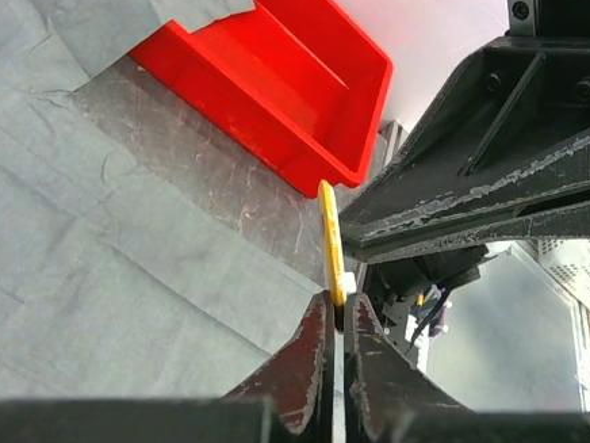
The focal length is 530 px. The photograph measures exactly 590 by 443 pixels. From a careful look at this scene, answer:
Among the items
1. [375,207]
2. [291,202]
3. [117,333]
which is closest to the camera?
[375,207]

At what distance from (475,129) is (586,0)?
0.051 m

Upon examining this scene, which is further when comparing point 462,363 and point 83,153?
point 462,363

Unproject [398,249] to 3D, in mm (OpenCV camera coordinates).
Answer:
(28, 8, 143)

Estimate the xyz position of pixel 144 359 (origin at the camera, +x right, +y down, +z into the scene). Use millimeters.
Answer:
(-118, 108, 426)

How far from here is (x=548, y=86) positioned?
6.06 inches

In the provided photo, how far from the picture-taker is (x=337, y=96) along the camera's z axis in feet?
2.551

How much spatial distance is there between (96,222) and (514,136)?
15.00 inches

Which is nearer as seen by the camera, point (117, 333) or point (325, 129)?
point (117, 333)

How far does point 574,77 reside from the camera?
147 mm

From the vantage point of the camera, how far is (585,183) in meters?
0.128

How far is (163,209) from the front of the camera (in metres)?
0.501

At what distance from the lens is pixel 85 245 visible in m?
0.439

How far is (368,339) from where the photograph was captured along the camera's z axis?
10.3 cm

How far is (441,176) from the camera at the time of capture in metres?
0.144

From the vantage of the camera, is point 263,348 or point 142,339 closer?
point 142,339

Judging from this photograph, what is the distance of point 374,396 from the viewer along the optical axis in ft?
0.246

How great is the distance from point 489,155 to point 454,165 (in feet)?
0.033

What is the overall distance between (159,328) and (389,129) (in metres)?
0.543

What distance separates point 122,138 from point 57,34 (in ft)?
0.336

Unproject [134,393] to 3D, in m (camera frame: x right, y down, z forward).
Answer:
(-0.121, 0.130, 0.410)

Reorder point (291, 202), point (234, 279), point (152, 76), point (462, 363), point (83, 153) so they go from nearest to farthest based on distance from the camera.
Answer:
point (83, 153), point (234, 279), point (152, 76), point (291, 202), point (462, 363)

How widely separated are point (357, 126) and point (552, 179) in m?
0.562
